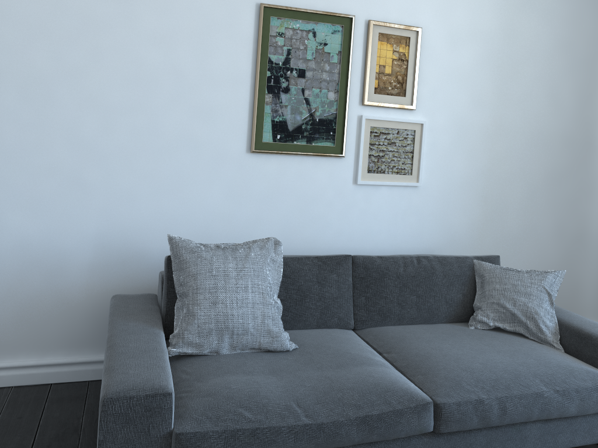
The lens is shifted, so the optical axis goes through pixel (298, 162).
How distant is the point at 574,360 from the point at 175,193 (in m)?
2.09

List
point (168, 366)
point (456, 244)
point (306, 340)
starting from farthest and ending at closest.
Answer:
point (456, 244) > point (306, 340) > point (168, 366)

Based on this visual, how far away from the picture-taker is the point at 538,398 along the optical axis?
206 centimetres

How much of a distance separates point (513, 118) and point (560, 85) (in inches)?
17.7

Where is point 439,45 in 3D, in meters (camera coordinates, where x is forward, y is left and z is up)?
(3.17, -0.86, 0.72)

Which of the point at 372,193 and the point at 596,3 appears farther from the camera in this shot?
the point at 596,3

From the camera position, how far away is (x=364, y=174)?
305 centimetres

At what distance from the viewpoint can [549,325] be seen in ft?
8.46

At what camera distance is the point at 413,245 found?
10.5 ft

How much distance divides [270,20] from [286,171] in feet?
2.76

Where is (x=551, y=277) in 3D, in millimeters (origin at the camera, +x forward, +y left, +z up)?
(2678, -1315, -600)

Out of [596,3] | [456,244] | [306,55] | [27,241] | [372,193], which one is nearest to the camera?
[27,241]

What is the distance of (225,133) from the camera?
9.14ft

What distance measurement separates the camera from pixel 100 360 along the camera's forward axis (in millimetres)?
2632

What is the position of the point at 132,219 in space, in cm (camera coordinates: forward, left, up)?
(266, 86, -29)

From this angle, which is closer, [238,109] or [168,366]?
[168,366]

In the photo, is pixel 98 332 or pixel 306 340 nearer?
pixel 306 340

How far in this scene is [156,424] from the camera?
1613 mm

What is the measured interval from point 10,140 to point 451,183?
2.49m

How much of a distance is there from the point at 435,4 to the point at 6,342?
299 centimetres

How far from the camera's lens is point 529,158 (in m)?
3.44

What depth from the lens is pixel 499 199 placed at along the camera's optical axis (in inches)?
133

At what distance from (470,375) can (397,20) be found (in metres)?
1.98
